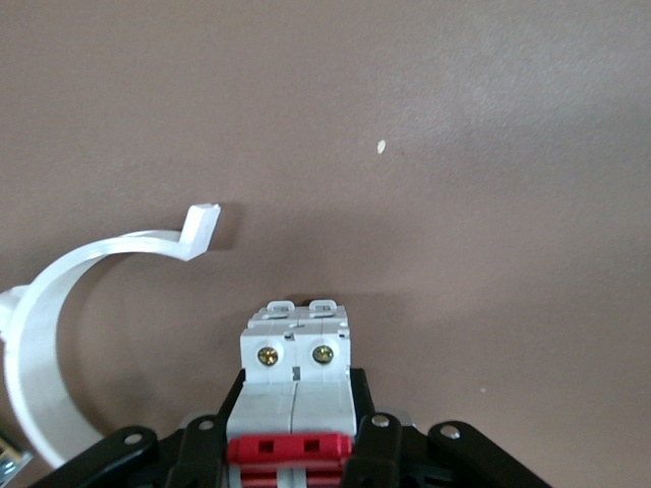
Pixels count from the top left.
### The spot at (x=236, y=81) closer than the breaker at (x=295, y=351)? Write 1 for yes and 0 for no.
0

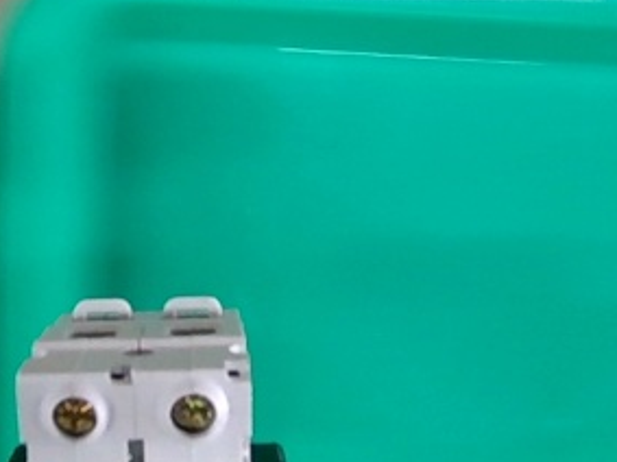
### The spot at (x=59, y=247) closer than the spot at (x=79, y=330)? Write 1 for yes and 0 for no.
0

